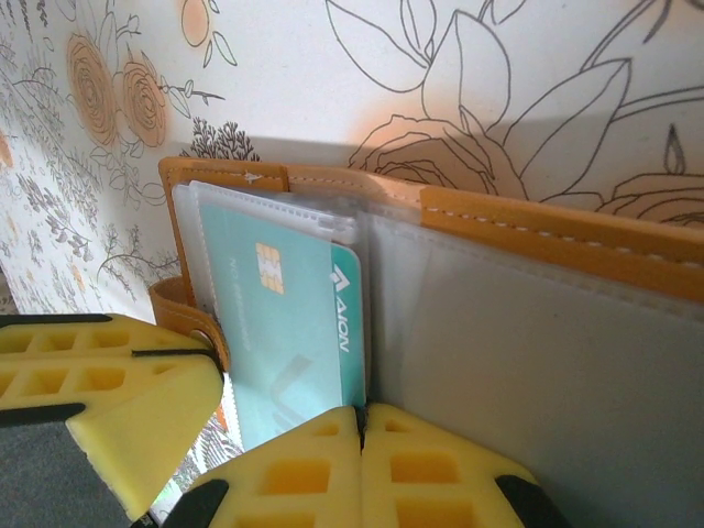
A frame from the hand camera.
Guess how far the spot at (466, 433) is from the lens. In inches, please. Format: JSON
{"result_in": 3.0}
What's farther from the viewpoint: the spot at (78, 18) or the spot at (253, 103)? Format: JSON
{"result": "spot at (78, 18)"}
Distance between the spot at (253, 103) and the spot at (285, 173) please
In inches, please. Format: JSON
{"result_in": 0.8}
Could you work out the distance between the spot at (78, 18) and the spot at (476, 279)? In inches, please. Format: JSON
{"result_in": 6.5}
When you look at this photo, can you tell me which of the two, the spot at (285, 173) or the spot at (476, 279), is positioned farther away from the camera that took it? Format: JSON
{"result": "spot at (285, 173)"}
